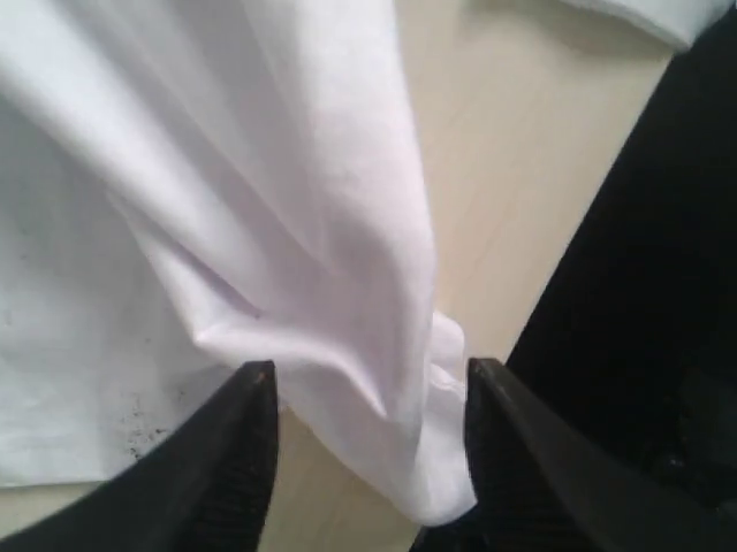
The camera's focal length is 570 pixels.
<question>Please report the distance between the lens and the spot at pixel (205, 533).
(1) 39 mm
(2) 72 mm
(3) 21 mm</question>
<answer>2</answer>
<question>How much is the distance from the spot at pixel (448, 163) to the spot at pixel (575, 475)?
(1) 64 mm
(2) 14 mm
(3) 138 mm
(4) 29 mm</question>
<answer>3</answer>
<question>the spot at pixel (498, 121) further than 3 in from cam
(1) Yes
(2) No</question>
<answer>1</answer>
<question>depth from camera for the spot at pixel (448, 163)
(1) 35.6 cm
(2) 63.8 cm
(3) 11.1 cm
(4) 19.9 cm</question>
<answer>4</answer>
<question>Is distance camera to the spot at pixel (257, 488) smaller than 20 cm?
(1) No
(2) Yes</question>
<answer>2</answer>
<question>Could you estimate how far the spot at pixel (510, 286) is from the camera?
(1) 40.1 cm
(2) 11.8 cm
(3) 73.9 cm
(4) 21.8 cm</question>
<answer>4</answer>
